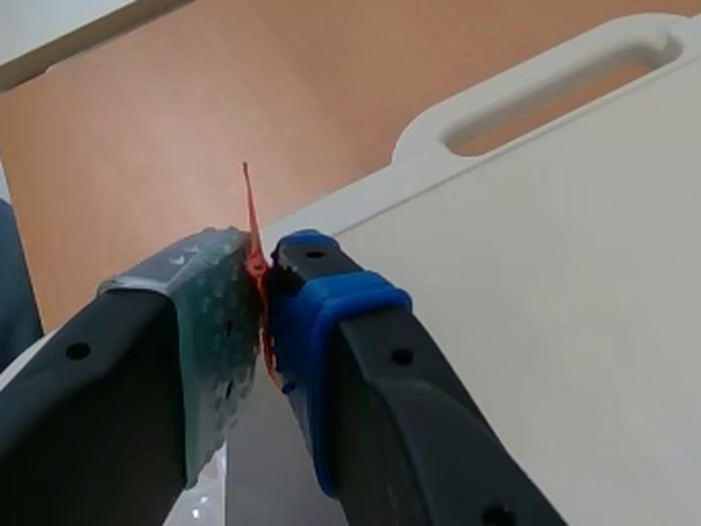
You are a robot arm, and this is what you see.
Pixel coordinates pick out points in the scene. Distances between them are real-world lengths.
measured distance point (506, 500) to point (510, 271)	21 cm
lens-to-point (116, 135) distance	69 cm
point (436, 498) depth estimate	7 cm
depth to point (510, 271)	28 cm
